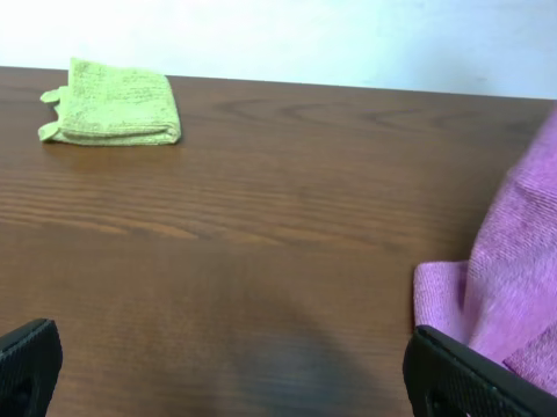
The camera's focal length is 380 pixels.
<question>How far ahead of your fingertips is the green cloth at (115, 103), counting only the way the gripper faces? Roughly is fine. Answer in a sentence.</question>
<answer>Looking down the gripper's axis, the fingertips are behind the green cloth at (115, 103) by 38 centimetres.</answer>
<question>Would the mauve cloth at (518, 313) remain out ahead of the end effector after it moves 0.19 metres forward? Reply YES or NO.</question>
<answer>NO.</answer>
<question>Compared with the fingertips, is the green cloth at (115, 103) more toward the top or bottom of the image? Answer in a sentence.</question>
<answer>The green cloth at (115, 103) is closer to the top edge than the fingertips.</answer>
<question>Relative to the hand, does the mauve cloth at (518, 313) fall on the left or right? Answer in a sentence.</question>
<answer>Measured against the claw, the mauve cloth at (518, 313) lies right.</answer>
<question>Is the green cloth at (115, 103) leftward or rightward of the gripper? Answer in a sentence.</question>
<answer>To line up with the green cloth at (115, 103), the gripper must shift left.</answer>
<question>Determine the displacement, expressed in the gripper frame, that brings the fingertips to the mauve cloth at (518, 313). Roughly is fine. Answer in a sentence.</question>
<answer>Using the gripper's own axes, the move from the fingertips to the mauve cloth at (518, 313) is 17 centimetres right, 8 centimetres down and 10 centimetres forward.</answer>
